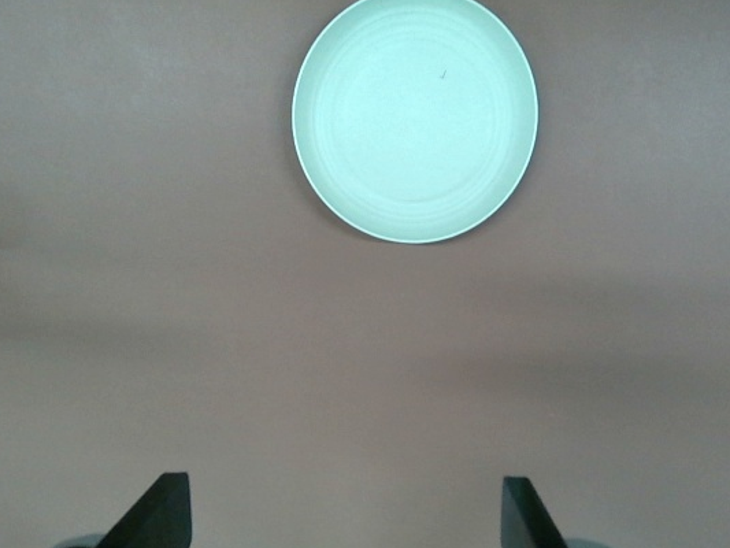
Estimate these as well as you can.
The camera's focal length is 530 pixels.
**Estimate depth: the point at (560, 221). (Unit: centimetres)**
52.6 centimetres.

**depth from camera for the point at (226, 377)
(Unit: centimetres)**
I'd say 57.8 centimetres.

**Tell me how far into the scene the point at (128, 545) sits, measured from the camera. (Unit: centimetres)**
Somewhere near 11.4 centimetres.

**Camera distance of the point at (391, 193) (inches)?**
Estimated at 20.6 inches.

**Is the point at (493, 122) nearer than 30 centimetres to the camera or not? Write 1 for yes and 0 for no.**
0

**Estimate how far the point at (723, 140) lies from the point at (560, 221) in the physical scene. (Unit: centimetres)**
Roughly 17.2 centimetres in a straight line.

